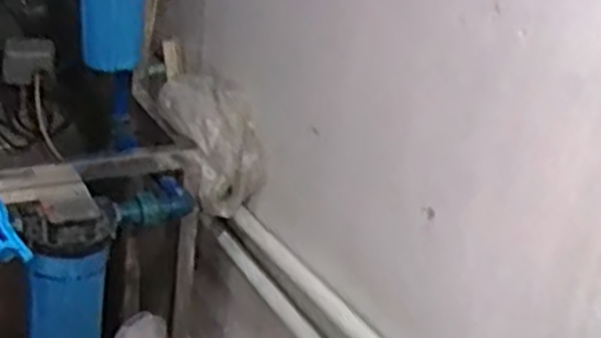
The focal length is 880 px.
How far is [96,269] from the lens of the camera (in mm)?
1330

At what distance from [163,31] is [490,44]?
3.076 feet

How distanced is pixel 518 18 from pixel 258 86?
62.6 cm

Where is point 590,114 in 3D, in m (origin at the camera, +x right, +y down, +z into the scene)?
(0.267, -0.050, 0.854)

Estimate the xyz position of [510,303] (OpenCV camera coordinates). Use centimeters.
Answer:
(22.7, 14.7, 98.6)

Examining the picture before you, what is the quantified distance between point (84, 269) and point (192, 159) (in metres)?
0.265

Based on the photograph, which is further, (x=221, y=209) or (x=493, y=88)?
(x=221, y=209)

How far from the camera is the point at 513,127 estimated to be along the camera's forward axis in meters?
0.948

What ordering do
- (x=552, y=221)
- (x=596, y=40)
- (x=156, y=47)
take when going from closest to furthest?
(x=596, y=40), (x=552, y=221), (x=156, y=47)

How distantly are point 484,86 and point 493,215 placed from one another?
0.144 meters

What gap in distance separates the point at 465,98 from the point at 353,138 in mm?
271

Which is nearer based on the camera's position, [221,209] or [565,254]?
[565,254]

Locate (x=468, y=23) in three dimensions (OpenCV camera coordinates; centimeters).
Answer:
(18.0, -15.8, 98.8)

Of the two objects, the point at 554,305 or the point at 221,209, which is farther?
the point at 221,209

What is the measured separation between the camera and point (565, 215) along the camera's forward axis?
2.963ft

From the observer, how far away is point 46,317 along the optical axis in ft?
4.306

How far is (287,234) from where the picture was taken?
4.796 feet

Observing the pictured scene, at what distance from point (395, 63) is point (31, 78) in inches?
34.65

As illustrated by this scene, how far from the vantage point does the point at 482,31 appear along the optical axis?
37.98 inches

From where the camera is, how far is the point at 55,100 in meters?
1.783

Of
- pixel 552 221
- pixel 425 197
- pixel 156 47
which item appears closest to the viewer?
pixel 552 221

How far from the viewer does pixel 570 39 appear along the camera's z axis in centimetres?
85.7

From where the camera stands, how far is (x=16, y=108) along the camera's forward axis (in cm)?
177.6
